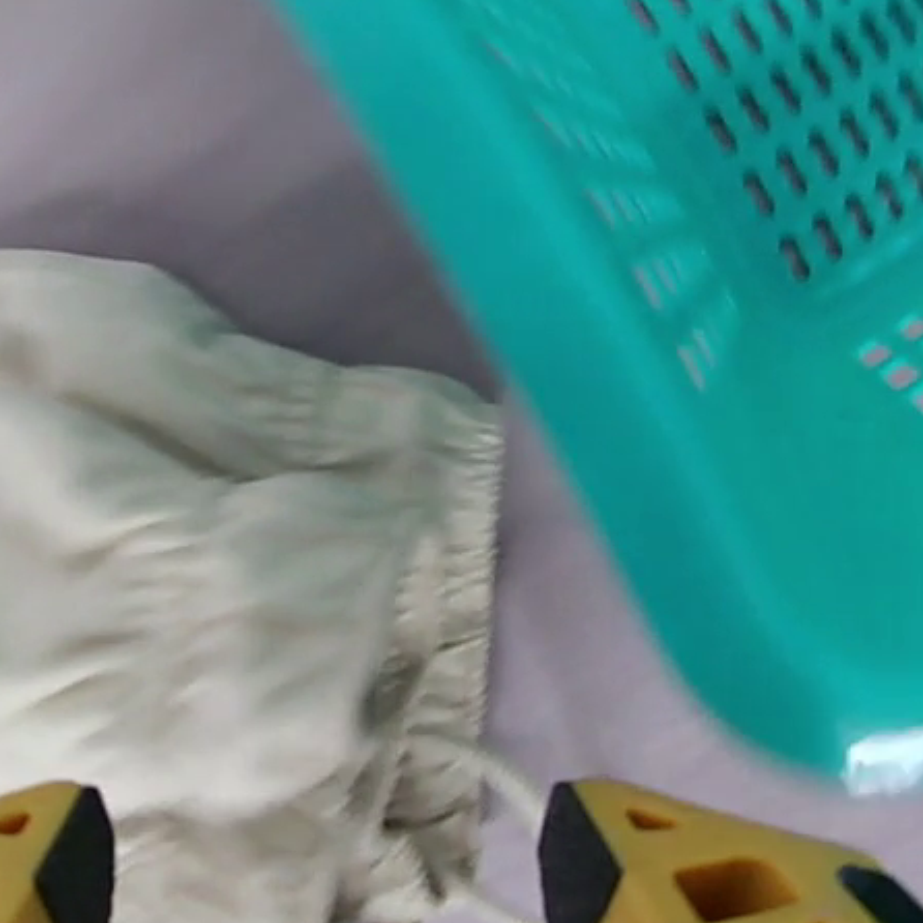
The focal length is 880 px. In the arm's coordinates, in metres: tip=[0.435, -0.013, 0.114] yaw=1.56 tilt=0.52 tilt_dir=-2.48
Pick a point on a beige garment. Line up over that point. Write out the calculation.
Beige garment: at (268, 611)
Going straight down, the gripper lands at: (515, 579)
Error right in the image: about -0.038 m
Error up in the image: about 0.005 m (measured parallel to the ground, though from here the point appears below the landing spot)
Image right, in the arm's axes = (cos(yaw), sin(yaw)) = (cos(1.56), sin(1.56)) = (0.011, 1.000)
Image up, in the arm's axes = (-sin(yaw), cos(yaw)) = (-1.000, 0.011)
Move = error right * image right + error up * image up = -0.038 * (0.011, 1.000) + 0.005 * (-1.000, 0.011) = (-0.005, -0.038) m
Goal = tip + move = (0.435, -0.013) + (-0.005, -0.038) = (0.430, -0.051) m
Distance to move = sqrt((-0.005)^2 + (-0.038)^2) = 0.038 m
Lined up already (within 0.02 m)? 0.038 >= 0.02, so no
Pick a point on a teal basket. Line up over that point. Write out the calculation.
Teal basket: at (756, 75)
Going straight down, the gripper lands at: (515, 579)
Error right in the image: about 0.054 m
Error up in the image: about 0.110 m
Image right, in the arm's axes = (cos(yaw), sin(yaw)) = (cos(1.56), sin(1.56)) = (0.011, 1.000)
Image up, in the arm's axes = (-sin(yaw), cos(yaw)) = (-1.000, 0.011)
Move = error right * image right + error up * image up = 0.054 * (0.011, 1.000) + 0.110 * (-1.000, 0.011) = (-0.109, 0.055) m
Goal = tip + move = (0.435, -0.013) + (-0.109, 0.055) = (0.326, 0.042) m
Distance to move = sqrt((-0.109)^2 + 0.055^2) = 0.122 m
Lined up already (within 0.02 m)? 0.122 >= 0.02, so no
